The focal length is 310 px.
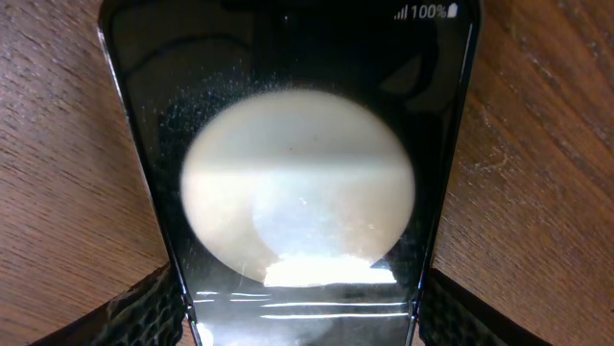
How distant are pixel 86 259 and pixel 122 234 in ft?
0.056

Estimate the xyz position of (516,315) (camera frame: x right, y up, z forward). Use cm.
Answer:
(7.5, -5.1, 11.1)

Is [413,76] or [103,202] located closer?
[413,76]

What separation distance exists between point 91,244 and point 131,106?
0.180 feet

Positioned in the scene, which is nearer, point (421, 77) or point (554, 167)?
point (421, 77)

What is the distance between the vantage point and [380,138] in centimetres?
6.6

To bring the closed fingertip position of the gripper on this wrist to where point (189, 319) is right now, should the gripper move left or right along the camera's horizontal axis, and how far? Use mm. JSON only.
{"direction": "left", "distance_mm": 35}

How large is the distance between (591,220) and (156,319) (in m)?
0.126

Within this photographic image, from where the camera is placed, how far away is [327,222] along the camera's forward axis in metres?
0.075

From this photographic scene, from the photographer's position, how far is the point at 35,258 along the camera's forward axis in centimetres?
9.6

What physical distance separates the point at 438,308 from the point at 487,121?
0.168ft

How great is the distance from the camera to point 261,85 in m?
0.061

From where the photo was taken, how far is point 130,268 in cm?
9.9

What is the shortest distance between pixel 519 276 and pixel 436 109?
74mm

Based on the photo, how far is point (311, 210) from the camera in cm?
7.3

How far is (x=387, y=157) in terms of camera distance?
0.224 ft

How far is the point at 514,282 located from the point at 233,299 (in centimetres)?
9.2

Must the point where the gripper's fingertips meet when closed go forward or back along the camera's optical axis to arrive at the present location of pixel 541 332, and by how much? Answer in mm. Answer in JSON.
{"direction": "forward", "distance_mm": 20}

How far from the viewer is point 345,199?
7.2 centimetres

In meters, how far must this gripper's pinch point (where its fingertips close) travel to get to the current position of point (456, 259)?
0.049

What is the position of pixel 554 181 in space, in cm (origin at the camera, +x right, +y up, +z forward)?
(6.9, -0.2, 8.6)

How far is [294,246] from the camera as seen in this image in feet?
0.256

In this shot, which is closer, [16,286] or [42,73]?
[42,73]

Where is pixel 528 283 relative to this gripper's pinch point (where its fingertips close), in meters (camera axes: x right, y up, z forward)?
(0.075, -0.003, 0.009)

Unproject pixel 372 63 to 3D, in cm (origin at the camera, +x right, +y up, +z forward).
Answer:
(1.3, 2.1, 6.0)
